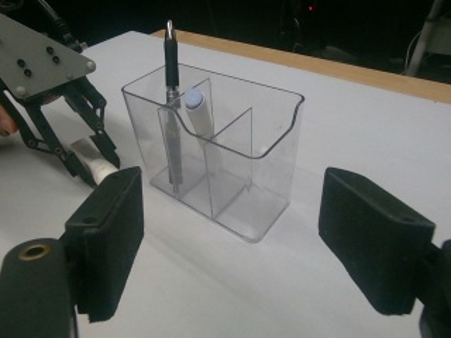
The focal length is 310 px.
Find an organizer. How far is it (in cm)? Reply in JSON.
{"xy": [220, 159], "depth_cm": 20.4}
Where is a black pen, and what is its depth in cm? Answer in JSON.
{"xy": [171, 44], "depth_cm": 25.5}
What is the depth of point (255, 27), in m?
1.588
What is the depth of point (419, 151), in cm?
30.6
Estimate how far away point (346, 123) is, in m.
0.353
